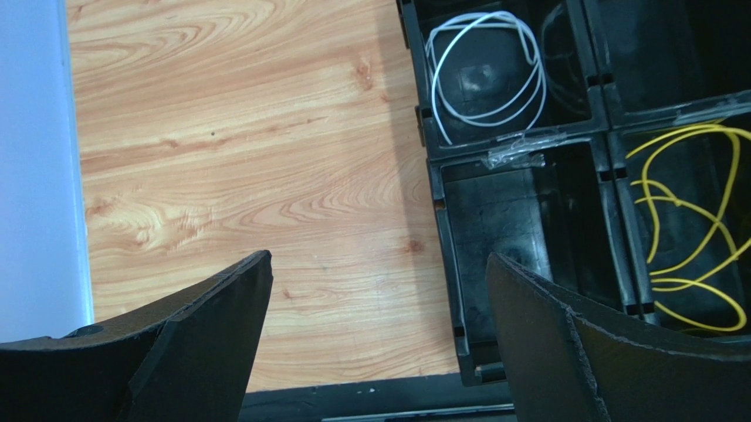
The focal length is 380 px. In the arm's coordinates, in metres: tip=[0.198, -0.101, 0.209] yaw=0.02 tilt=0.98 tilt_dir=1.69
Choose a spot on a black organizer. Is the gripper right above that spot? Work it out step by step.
Black organizer: pixel (533, 192)
Going straight down, the gripper lands at: (414, 256)
Error right in the picture ~ 0.104 m
Error up in the picture ~ 0.056 m
Picture right, in the arm's axes = (cos(yaw), sin(yaw)) = (cos(0.02), sin(0.02)) = (1.000, 0.020)
Picture up, in the arm's axes = (-sin(yaw), cos(yaw)) = (-0.020, 1.000)
Move = error right * picture right + error up * picture up = 0.104 * (1.000, 0.020) + 0.056 * (-0.020, 1.000) = (0.103, 0.058) m
New position = tip + move = (0.198, -0.101) + (0.103, 0.058) = (0.301, -0.043) m
Length of the move = sqrt(0.103**2 + 0.058**2) = 0.118 m
Lined up (within 0.02 m)? 0.118 >= 0.02, so no
